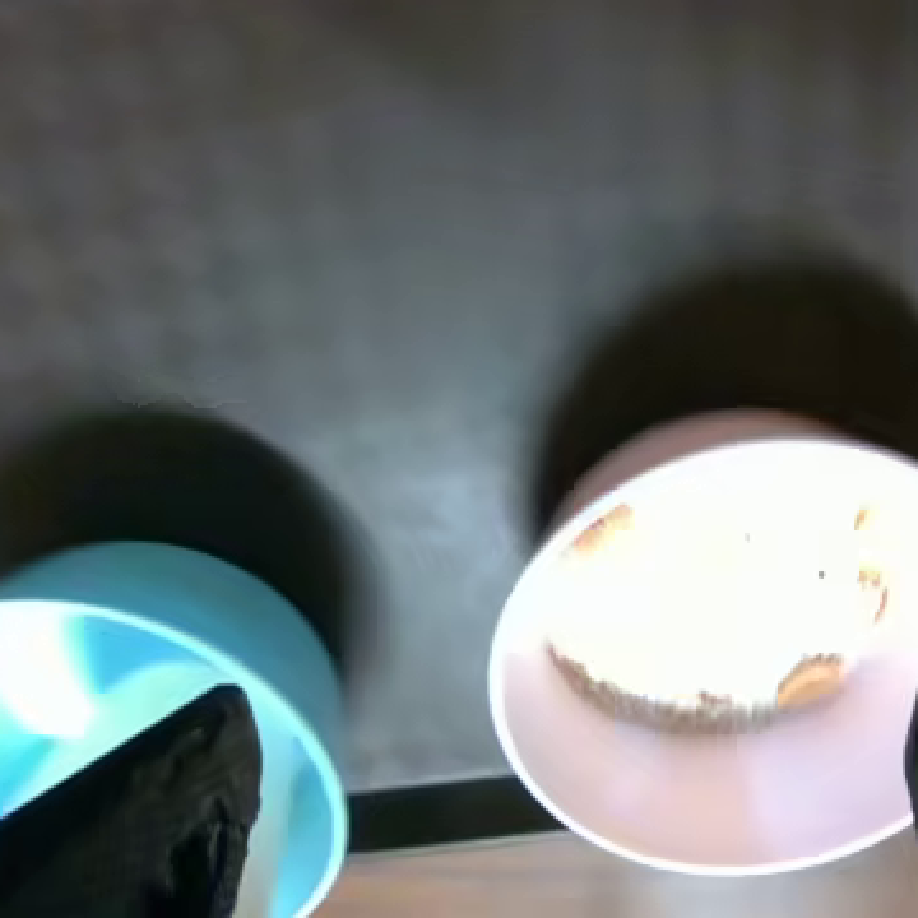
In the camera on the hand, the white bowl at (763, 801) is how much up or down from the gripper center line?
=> 11.2 centimetres down
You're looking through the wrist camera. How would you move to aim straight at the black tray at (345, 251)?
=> 5.2 centimetres left and 3.4 centimetres up
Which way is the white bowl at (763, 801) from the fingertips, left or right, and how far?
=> 5.4 centimetres right
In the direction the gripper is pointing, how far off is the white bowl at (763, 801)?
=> 9.8 centimetres
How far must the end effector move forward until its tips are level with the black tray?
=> 12.4 centimetres
